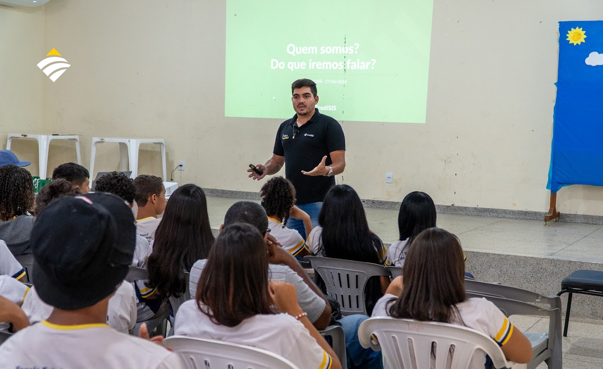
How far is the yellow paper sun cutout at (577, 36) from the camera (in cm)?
551.6
